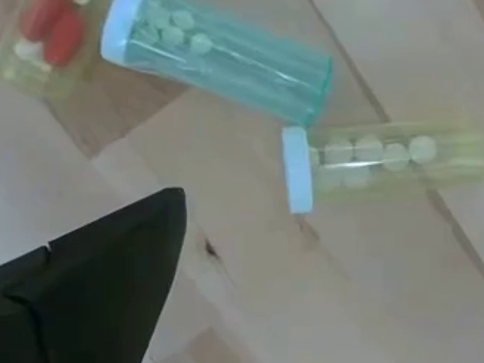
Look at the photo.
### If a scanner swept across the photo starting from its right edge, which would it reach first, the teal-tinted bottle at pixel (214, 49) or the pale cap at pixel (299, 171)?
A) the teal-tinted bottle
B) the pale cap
B

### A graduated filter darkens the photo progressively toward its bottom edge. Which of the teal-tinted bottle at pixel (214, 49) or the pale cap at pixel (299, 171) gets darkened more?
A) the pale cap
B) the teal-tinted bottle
A

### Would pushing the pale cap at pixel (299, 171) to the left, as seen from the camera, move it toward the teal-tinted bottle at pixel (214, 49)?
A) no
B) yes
B

